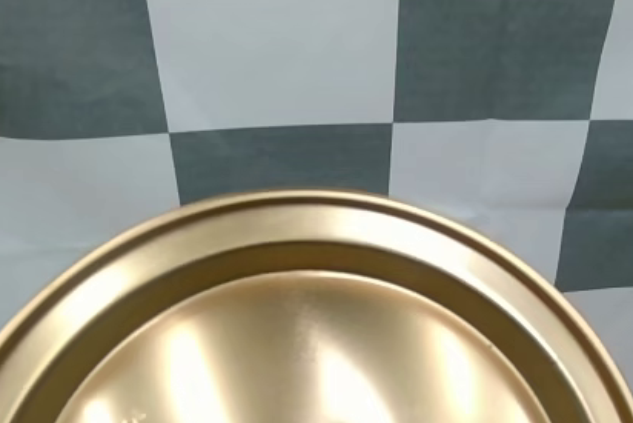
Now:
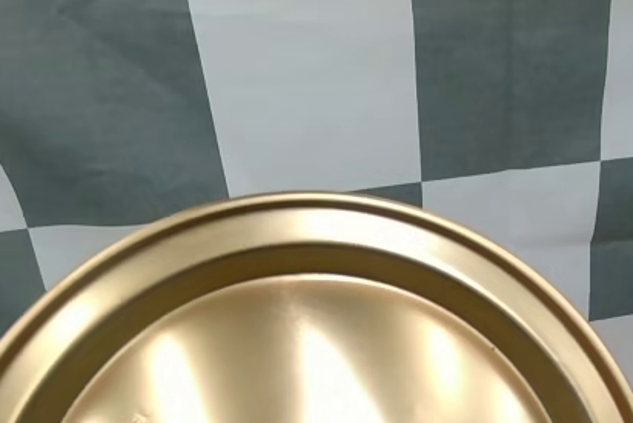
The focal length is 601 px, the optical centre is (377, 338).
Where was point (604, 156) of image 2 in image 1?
[594, 115]
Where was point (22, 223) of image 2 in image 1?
out of view
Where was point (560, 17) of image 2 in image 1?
out of view
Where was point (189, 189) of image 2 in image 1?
[116, 103]
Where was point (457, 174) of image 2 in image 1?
[433, 118]
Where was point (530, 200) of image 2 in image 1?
[509, 156]
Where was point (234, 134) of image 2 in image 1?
[175, 40]
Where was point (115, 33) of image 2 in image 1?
out of view
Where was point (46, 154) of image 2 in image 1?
out of view
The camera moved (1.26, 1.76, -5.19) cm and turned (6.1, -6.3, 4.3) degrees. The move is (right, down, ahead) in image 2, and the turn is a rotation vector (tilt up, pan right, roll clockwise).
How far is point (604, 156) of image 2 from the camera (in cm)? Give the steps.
In image 1: (594, 115)
Lens distortion: small
With the camera's turn undone = (594, 115) rotated by (-6.1, 6.3, -4.3) degrees = (647, 159)
Parallax in x = 647 − 604 = 43 px
Pixels from centre = 647 − 377 = 270 px
Depth = (focal length × move right − pixels from centre × move ahead) / parallax = (601 × 1.26 − 270 × (-5.19)) / 43 = (757.26 − (-1401.3)) / 43 = 2158.56 / 43 = 50.2 cm
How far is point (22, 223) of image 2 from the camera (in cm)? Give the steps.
In image 1: out of view, so can't triangulate
Estimated depth ≈ 44.1 cm
